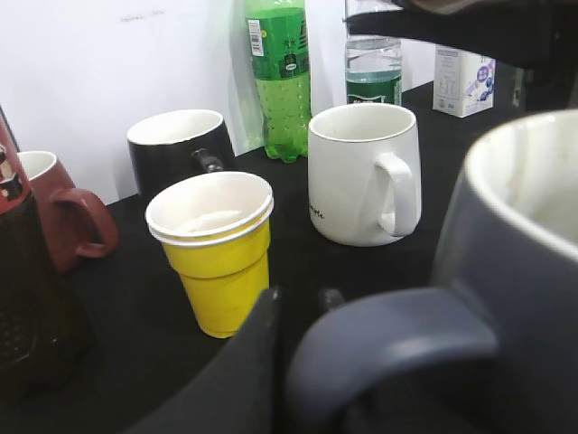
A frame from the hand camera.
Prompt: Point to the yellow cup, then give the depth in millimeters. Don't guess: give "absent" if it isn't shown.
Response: (214, 254), 237 mm

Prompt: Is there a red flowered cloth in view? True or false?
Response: false

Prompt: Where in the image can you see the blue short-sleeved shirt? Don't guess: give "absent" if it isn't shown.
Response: absent

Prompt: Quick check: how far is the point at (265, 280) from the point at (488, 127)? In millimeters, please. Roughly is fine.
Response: 361

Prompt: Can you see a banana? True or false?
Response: false

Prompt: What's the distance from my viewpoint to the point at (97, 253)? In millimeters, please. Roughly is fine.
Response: 338

